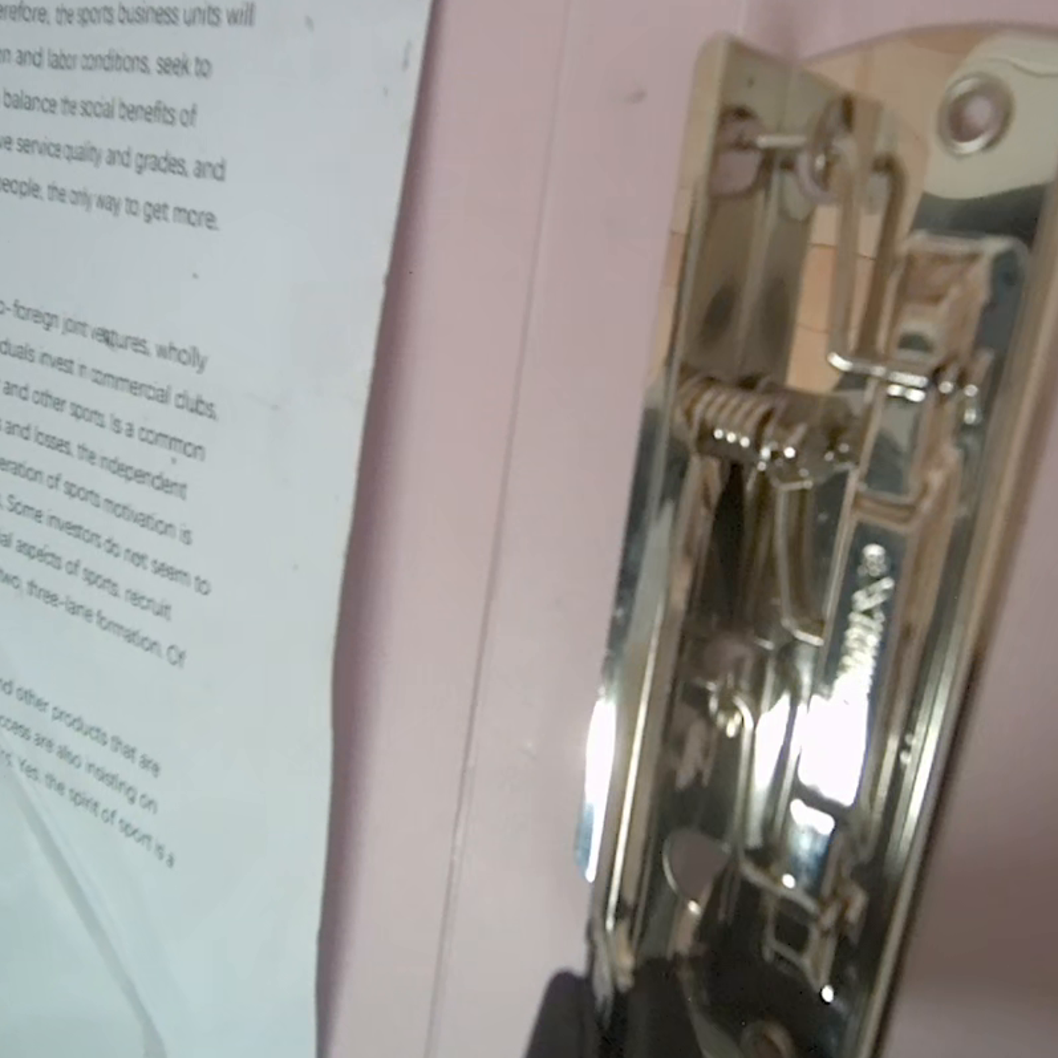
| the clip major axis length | 3.3 inches. |
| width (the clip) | 1.3 inches. |
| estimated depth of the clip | 3.2 inches. |
